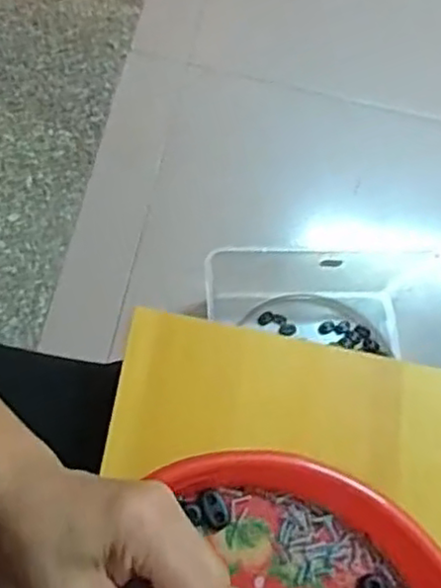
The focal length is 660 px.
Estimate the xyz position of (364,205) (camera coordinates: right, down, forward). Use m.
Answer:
(0.218, -0.144, 1.059)

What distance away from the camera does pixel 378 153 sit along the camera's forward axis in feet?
3.493

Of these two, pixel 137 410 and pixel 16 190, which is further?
pixel 16 190

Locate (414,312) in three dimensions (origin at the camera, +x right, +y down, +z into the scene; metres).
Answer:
(0.250, 0.019, 0.925)

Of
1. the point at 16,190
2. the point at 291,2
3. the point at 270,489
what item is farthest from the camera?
the point at 291,2

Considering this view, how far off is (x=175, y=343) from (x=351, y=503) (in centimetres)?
13.4

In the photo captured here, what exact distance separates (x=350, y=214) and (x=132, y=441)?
0.731 m

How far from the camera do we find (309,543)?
40.1 centimetres

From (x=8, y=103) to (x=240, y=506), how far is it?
32.93 inches

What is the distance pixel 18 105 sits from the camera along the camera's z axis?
1.021 m

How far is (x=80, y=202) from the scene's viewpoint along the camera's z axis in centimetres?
98.7

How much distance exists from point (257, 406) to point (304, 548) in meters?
0.081

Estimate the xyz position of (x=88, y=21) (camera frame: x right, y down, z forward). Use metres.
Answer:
(-0.228, -0.474, 1.079)

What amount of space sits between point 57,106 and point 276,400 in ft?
2.545

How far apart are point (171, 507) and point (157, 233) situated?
745mm

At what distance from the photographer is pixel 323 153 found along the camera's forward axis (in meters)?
1.048

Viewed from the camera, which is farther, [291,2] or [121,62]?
[291,2]

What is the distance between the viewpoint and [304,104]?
1.045m

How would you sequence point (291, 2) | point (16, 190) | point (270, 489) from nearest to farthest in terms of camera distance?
point (270, 489) < point (16, 190) < point (291, 2)

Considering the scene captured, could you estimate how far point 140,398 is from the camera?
0.409 metres

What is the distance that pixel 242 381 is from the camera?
1.380 ft

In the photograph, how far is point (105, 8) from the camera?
1.107 m
